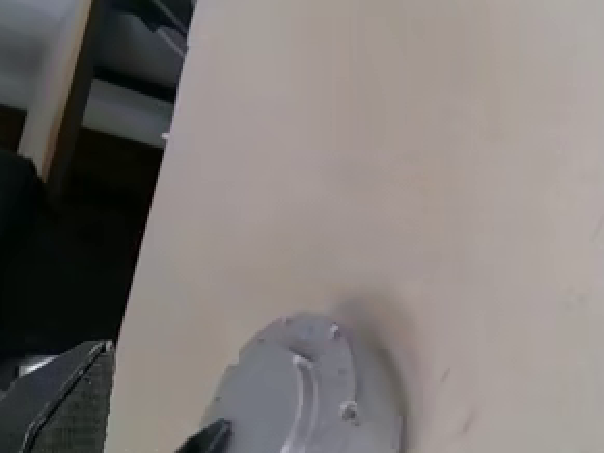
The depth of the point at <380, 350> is 29.1 centimeters.
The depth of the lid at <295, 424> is 26.6 centimeters.
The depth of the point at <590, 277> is 21.6 centimeters.
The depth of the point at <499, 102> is 27.0 centimeters.
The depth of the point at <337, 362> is 27.7 centimeters.
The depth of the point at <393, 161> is 32.0 centimeters.
